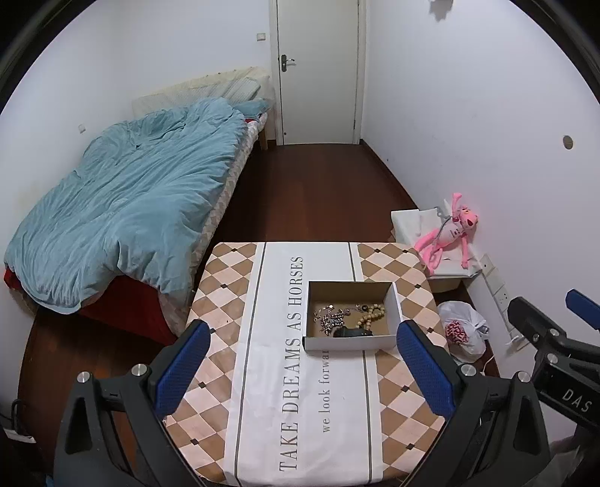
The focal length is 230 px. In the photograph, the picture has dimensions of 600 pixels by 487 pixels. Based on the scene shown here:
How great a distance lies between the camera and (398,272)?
54.9 cm

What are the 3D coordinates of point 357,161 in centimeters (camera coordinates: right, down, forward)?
(54.1, -91.5, 207.4)

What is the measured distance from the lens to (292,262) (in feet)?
1.905

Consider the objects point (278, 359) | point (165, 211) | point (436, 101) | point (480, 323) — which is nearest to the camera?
point (278, 359)

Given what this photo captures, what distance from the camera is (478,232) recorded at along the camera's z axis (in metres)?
0.814

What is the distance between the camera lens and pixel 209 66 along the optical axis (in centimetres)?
158.1

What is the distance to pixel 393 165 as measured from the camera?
1.670m

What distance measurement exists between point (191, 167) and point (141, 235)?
40.0 cm

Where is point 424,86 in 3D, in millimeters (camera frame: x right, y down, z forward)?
(742, -1022, 964)

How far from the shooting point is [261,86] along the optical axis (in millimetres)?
1738

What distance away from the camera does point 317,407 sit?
342 mm

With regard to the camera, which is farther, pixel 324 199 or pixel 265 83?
pixel 265 83

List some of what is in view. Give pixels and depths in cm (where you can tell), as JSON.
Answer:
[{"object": "blue duvet", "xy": [124, 202]}, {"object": "pink plush toy", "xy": [450, 236], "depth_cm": 89.3}, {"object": "silver chain", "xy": [332, 318]}, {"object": "closed door", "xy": [317, 71], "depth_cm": 176.2}, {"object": "open cardboard box", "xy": [393, 301], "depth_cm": 42.7}, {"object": "beige bead bracelet", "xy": [371, 315]}]

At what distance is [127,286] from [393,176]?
186.6 cm

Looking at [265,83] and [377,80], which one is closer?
[377,80]

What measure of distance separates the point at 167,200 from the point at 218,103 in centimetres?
132.9

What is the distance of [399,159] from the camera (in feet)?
5.098

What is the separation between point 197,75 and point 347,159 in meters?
1.814
